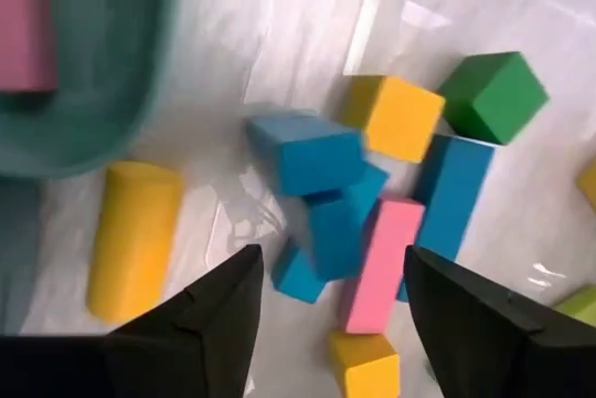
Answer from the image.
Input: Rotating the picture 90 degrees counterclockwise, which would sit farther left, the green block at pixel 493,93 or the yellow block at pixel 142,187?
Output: The green block
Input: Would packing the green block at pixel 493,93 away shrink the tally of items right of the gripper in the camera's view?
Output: Yes
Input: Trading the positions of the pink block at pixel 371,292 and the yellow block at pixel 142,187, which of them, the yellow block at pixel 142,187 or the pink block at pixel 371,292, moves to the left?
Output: The pink block
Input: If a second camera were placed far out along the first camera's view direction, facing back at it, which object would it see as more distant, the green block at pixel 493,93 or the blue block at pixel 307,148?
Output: The blue block
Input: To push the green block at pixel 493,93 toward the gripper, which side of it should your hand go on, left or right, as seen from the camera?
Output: Right
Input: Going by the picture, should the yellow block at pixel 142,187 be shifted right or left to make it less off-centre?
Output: Right
